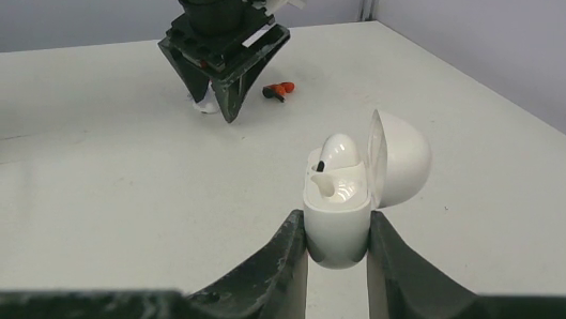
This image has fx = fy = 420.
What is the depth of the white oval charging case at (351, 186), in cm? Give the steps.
Physical span ≈ 4.7 cm
Endpoints: (307, 240), (406, 123)
Span in pixels = √((406 - 307)² + (240 - 123)²) = 153 px
Depth = focal length × physical span / span in pixels = 420 × 4.7 / 153 = 12.9 cm
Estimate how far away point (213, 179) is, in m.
0.411
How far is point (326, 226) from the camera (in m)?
0.119
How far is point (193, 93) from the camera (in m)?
0.483
